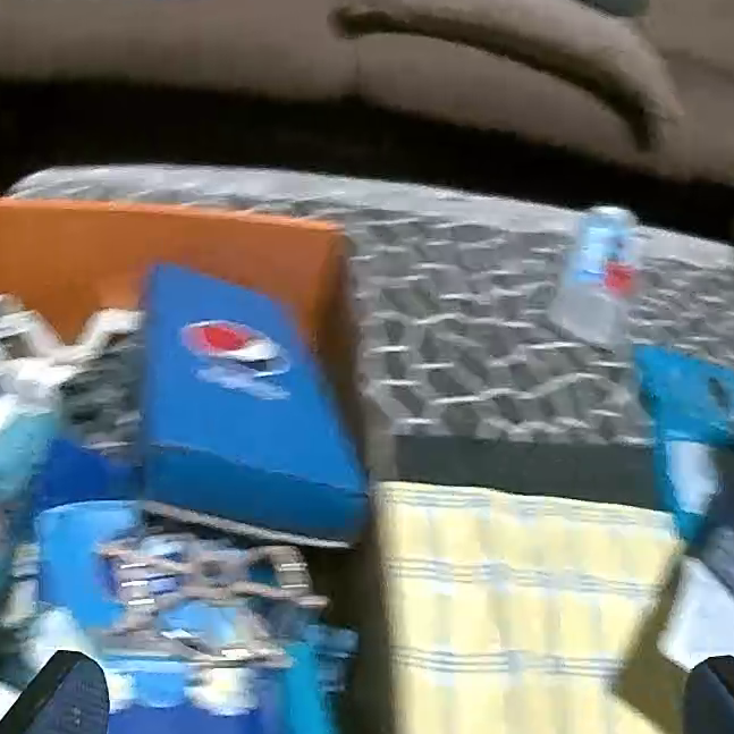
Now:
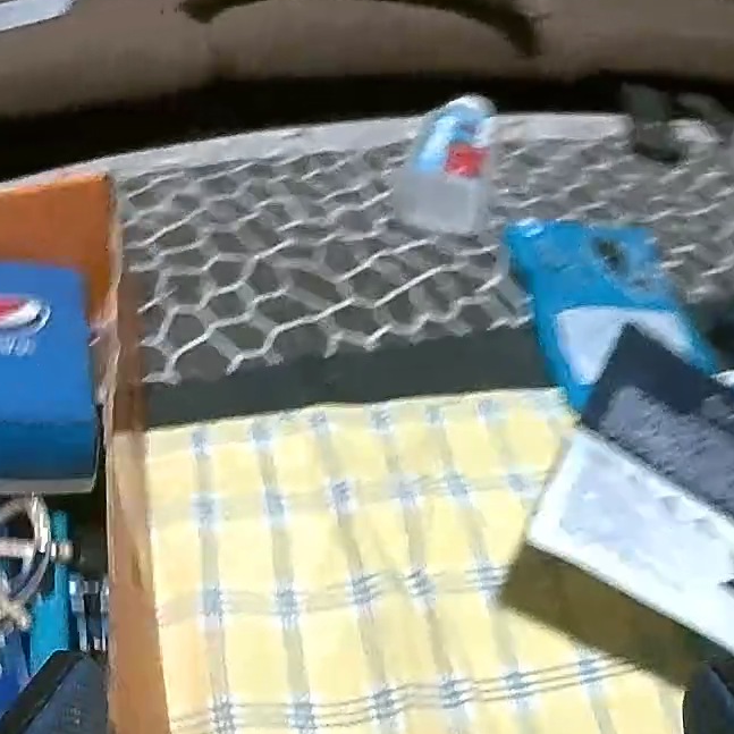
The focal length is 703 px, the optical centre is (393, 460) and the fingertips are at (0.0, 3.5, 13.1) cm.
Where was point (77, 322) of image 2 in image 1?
[310, 372]
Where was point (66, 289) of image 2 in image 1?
[291, 333]
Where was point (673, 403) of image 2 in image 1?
out of view
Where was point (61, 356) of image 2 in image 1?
[314, 413]
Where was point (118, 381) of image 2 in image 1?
[373, 454]
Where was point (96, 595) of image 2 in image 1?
[333, 641]
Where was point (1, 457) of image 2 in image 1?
[274, 507]
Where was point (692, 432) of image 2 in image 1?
out of view
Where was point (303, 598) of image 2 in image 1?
[457, 660]
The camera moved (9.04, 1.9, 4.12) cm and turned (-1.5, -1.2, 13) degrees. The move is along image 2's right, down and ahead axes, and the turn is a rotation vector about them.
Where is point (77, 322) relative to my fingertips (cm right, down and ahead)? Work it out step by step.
Match in image 1: (310, 372)
Lens distortion: too large to triangulate
Depth ≈ 26.4 cm
Right of the camera ≈ -13.0 cm
Down from the camera ≈ -5.6 cm
Offset = (right, down, depth) - fingertips = (-13.0, -5.6, 26.4) - (0.0, 3.5, 13.1) = (-13.0, -9.1, 13.3) cm
Would the fingertips close on that exact spot? no
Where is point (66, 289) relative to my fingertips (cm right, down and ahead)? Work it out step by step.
Match in image 1: (291, 333)
Lens distortion: too large to triangulate
Depth ≈ 28.9 cm
Right of the camera ≈ -14.9 cm
Down from the camera ≈ -7.8 cm
Offset = (right, down, depth) - fingertips = (-14.9, -7.8, 28.9) - (0.0, 3.5, 13.1) = (-14.9, -11.3, 15.8) cm
Would the fingertips close on that exact spot? no
